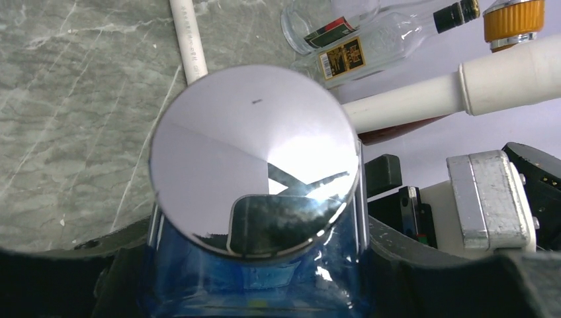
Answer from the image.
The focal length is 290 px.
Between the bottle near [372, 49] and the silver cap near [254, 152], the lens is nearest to the silver cap.
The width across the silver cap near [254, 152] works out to 5.1 cm.
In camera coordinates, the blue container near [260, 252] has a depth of 6.3 cm.
